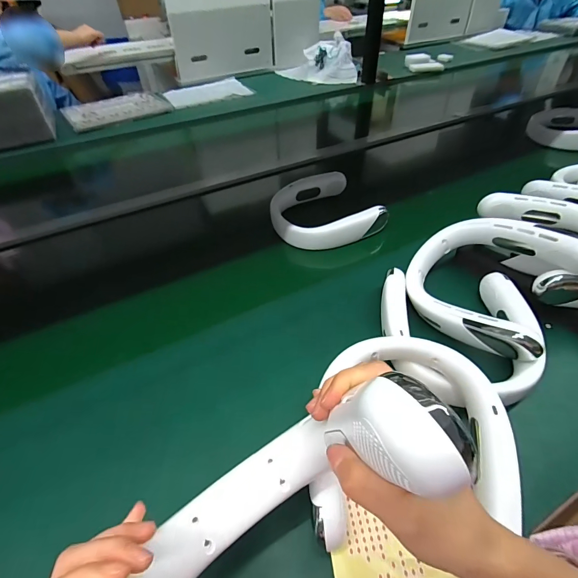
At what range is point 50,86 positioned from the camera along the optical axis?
1.521m

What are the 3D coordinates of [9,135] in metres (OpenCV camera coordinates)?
(-0.810, -0.444, 1.012)

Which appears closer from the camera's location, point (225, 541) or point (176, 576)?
point (176, 576)

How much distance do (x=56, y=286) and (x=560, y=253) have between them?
1847mm

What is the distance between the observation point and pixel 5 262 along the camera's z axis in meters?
1.479

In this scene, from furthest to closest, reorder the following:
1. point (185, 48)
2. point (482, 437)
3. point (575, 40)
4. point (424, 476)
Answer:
point (575, 40)
point (185, 48)
point (482, 437)
point (424, 476)

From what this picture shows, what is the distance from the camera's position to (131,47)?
1.435m

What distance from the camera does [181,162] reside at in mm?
1492

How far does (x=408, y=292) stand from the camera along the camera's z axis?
51.0 centimetres

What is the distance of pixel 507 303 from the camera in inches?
18.50

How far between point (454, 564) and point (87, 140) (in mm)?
1368

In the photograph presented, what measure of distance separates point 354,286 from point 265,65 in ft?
4.511

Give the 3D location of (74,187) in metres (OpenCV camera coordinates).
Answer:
(-0.756, -0.357, 1.230)

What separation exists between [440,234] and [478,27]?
2143 millimetres

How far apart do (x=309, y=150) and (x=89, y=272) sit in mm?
1260

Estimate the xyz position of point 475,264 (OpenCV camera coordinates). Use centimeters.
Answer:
(29.8, -3.9, 55.6)

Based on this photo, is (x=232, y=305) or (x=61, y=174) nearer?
(x=232, y=305)

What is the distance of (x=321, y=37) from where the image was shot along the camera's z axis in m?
1.573

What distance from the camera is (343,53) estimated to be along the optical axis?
4.775 ft

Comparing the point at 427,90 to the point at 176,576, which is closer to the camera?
the point at 176,576

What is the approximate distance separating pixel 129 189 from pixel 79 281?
55.0 cm

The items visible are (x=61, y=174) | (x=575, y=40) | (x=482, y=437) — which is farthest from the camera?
(x=575, y=40)

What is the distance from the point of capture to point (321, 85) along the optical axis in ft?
4.573
